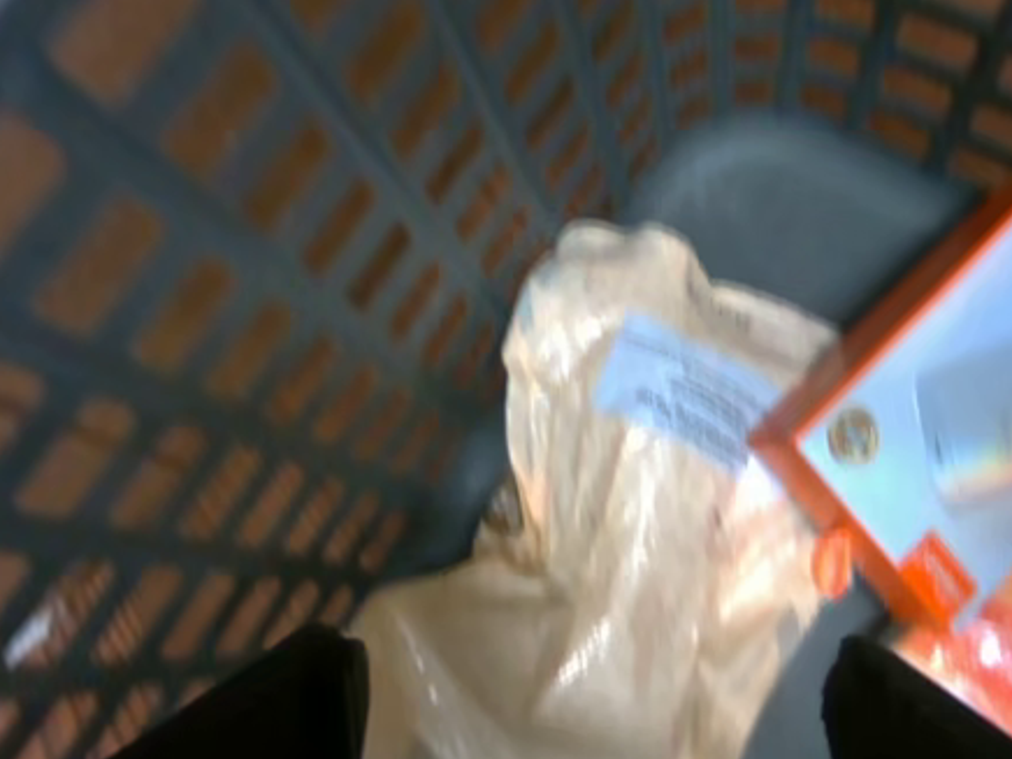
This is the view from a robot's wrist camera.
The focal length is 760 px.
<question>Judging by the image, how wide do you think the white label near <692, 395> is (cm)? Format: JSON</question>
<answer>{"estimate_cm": 3.1}</answer>
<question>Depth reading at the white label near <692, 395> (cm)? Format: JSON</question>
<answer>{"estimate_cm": 24.0}</answer>
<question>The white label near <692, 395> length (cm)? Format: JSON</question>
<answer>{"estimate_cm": 5.1}</answer>
